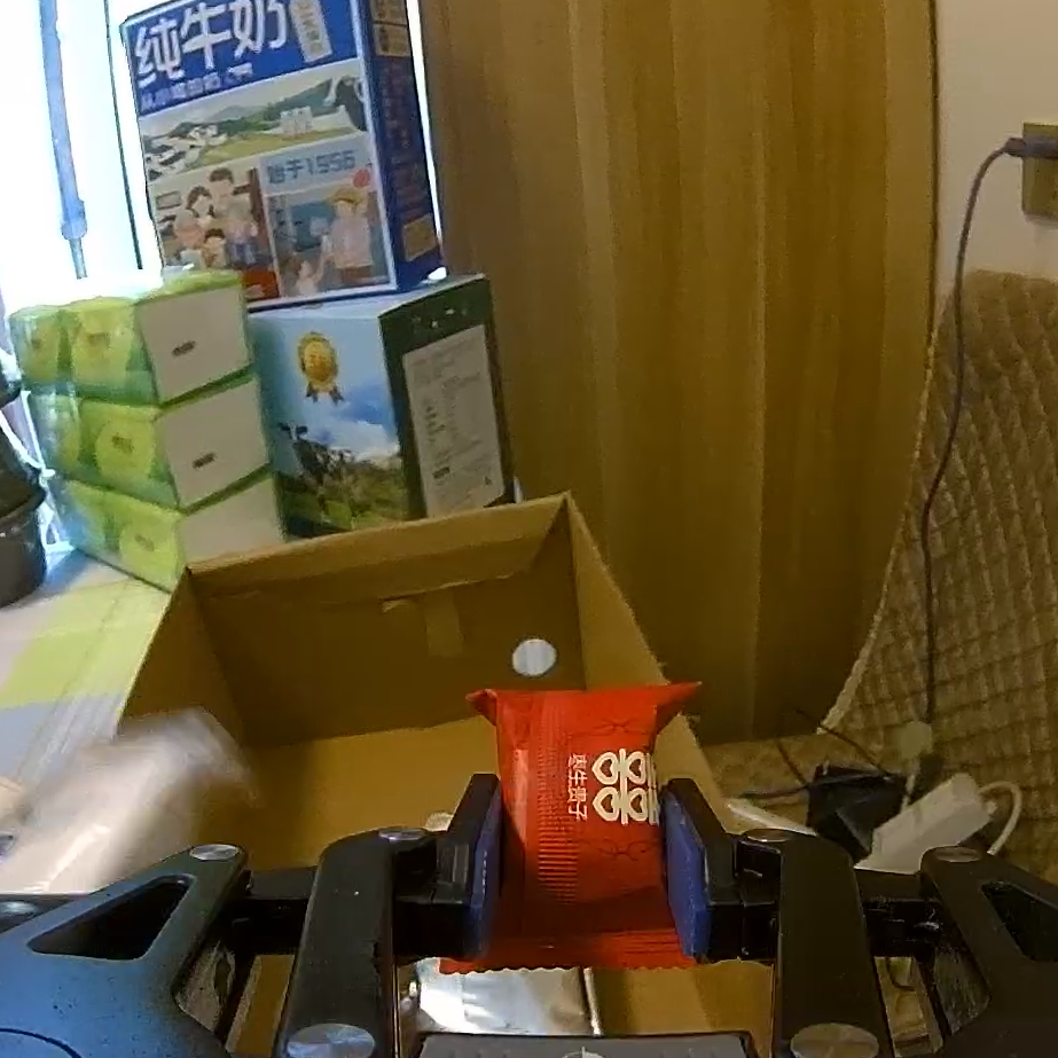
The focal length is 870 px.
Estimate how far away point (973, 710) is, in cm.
73.9
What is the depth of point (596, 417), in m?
0.818
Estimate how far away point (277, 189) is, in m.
0.581
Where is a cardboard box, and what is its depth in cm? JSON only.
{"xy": [274, 86], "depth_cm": 53.4}
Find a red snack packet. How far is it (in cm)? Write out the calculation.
Position in the image: (580, 790)
Opposite edges: (570, 966), (576, 691)
Size in pixels = sqrt((576 - 570)^2 + (966 - 691)^2) = 275 px
Physical size: about 4.7 cm
Depth = focal length * physical size / size in pixels = 870 * 4.7 / 275 = 14.9 cm
